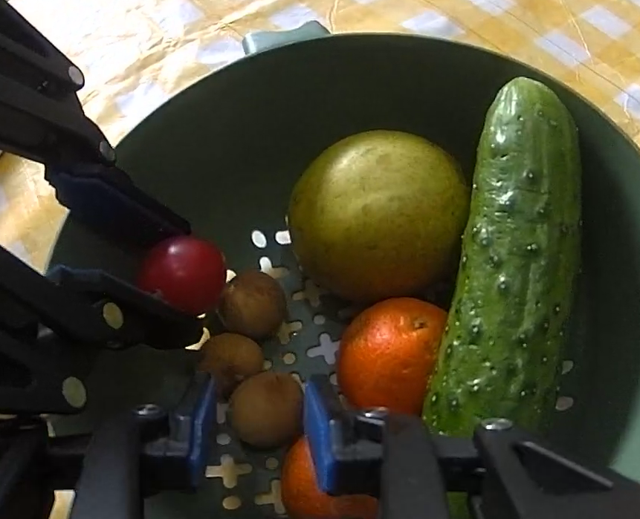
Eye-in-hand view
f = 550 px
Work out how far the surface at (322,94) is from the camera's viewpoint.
208 millimetres

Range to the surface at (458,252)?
191 millimetres

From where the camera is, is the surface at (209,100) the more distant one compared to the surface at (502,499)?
yep

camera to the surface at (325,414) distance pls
111 millimetres

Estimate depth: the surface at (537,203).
156 millimetres

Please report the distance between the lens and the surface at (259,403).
187 millimetres

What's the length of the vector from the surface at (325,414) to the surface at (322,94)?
136 millimetres

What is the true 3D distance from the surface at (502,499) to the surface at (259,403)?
125 millimetres

